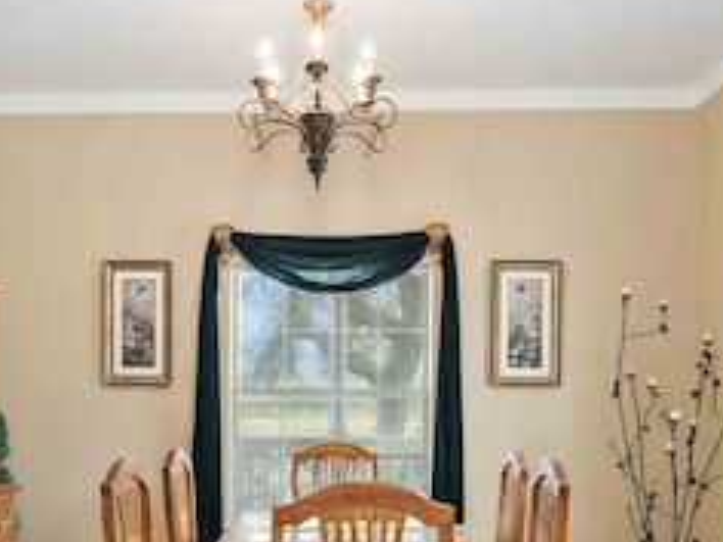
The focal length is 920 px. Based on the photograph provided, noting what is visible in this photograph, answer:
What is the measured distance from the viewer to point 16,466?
16.9 ft

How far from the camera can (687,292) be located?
17.6ft

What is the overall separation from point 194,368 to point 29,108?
1774 millimetres

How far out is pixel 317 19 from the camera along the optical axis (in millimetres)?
3604

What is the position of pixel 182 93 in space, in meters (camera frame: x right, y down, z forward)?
(-1.02, -0.97, 5.41)

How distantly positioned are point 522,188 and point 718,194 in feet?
3.41

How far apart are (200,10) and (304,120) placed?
1089 millimetres

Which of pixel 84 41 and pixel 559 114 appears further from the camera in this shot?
pixel 559 114

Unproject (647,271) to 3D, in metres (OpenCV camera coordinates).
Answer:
(1.62, 0.03, 5.39)

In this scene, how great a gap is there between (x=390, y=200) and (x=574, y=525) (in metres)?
2.12

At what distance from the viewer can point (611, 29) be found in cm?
463

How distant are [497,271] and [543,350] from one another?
1.72 feet

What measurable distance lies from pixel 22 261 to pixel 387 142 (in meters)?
2.20

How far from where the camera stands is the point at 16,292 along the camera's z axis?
17.4 ft

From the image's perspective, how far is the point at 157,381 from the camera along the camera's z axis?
523 centimetres

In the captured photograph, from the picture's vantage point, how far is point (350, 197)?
541 cm

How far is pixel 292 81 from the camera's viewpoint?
4.99 m

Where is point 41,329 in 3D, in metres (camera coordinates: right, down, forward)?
(-1.85, 0.35, 5.27)

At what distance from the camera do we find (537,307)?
5.33 meters
